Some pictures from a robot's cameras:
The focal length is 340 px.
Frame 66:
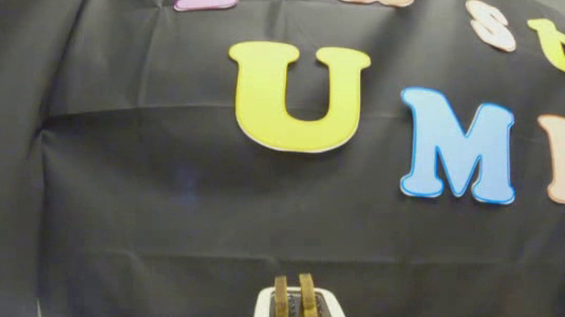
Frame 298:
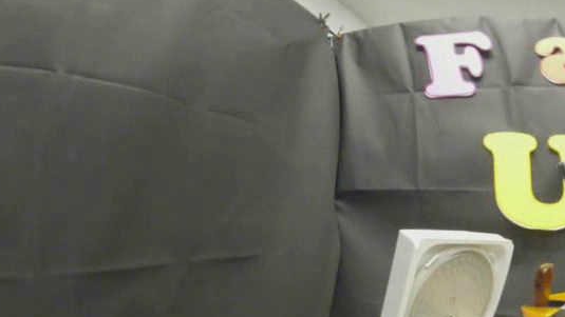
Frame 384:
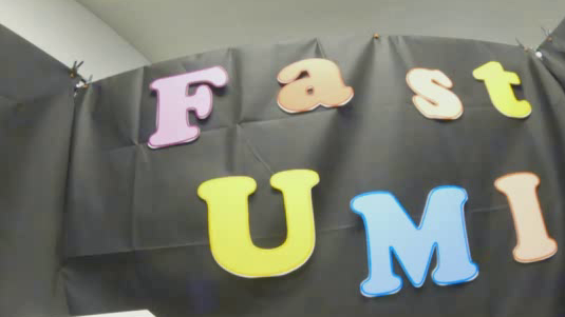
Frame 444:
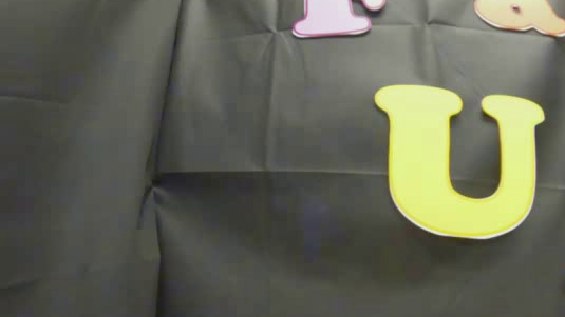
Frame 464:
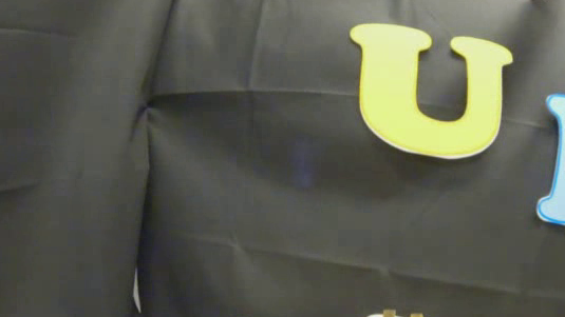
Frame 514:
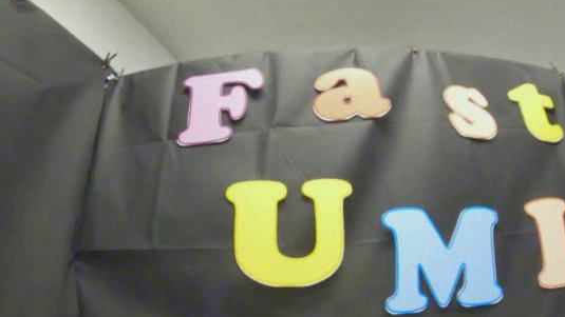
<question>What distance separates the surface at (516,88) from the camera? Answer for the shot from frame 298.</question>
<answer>94.1 cm</answer>
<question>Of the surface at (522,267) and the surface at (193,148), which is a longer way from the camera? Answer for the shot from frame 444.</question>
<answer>The surface at (193,148)</answer>
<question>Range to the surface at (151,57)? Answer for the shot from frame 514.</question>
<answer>272.7 cm</answer>
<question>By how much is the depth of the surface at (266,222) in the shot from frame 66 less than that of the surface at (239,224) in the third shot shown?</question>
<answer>15.7 cm</answer>
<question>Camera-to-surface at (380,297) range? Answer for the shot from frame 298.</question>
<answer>96.1 cm</answer>
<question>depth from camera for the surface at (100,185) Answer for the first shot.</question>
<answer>74.5 cm</answer>
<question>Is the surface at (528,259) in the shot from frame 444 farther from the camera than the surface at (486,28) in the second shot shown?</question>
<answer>No</answer>
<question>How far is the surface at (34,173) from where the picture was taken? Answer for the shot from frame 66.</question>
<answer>72.4 cm</answer>
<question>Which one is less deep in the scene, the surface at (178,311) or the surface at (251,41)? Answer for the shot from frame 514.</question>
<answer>The surface at (178,311)</answer>
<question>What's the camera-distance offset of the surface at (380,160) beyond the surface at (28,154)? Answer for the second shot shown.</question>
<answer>67.6 cm</answer>
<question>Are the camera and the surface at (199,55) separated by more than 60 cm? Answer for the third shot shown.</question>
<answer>Yes</answer>
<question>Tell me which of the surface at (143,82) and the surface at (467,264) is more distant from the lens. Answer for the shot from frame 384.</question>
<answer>The surface at (143,82)</answer>
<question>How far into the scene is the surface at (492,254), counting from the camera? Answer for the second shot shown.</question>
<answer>46.7 cm</answer>
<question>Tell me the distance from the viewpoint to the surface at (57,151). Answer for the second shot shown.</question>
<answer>49.8 cm</answer>
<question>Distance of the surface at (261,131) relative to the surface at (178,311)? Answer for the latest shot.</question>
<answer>65.9 cm</answer>
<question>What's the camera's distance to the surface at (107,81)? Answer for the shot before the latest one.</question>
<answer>73.2 cm</answer>
